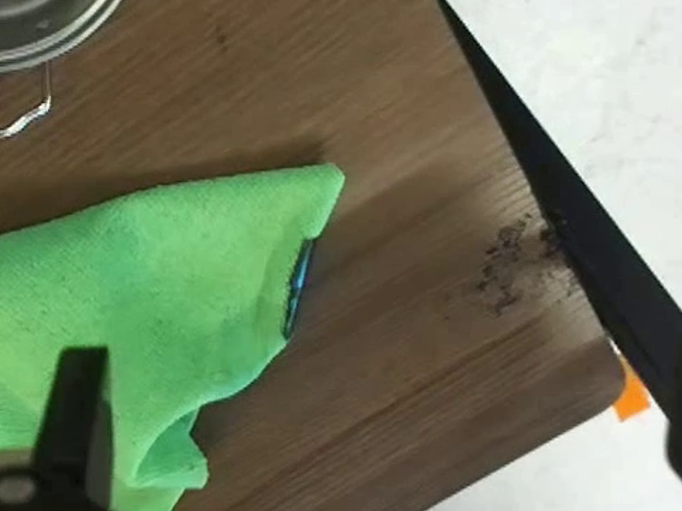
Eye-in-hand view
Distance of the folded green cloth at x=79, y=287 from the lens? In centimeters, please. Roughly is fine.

Roughly 36 cm

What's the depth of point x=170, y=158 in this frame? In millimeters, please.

Roughly 366 mm

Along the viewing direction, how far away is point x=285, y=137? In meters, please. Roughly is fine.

Roughly 0.37 m

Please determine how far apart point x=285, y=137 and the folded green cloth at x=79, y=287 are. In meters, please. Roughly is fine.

Roughly 0.09 m

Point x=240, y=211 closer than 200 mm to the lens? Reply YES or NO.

NO

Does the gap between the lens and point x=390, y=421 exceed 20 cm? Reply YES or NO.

YES

